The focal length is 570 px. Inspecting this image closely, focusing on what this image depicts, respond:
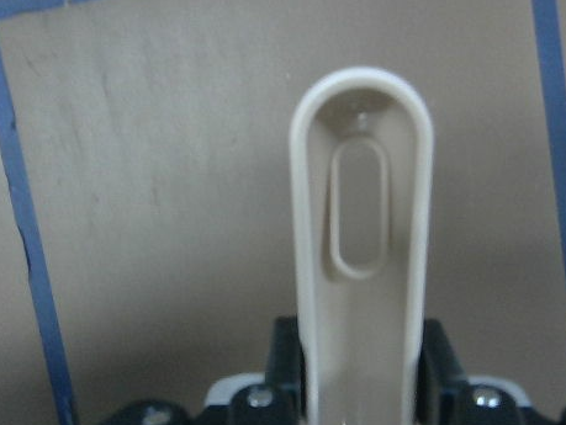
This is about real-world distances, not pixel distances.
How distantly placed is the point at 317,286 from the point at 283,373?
0.034m

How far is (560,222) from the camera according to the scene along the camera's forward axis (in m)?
0.234

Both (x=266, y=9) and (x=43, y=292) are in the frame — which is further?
(x=43, y=292)

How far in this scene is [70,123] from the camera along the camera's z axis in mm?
259

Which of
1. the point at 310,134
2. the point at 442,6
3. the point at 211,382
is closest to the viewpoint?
the point at 310,134

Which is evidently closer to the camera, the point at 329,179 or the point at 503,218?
the point at 329,179

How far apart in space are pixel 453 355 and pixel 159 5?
195mm

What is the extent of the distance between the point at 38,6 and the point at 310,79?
12.4cm

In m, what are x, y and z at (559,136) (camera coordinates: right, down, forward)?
(0.115, -0.032, 0.233)

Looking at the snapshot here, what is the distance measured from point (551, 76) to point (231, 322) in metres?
0.172

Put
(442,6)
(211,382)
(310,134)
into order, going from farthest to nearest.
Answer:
(211,382), (442,6), (310,134)

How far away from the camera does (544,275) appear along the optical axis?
236mm

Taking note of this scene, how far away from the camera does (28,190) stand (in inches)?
10.37

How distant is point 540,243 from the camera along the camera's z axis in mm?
236

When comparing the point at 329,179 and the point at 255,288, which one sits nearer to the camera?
the point at 329,179

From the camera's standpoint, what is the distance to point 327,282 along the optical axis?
15.5 cm

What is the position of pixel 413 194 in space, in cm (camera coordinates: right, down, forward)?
(3.5, -0.5, 15.3)

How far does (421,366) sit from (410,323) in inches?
0.42

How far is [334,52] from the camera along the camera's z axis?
24.3 centimetres

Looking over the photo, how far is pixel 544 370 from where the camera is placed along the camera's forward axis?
238mm

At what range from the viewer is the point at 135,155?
0.256m

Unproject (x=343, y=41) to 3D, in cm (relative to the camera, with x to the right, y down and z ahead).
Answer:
(2.6, -7.3, 24.2)

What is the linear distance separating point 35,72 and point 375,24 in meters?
0.151
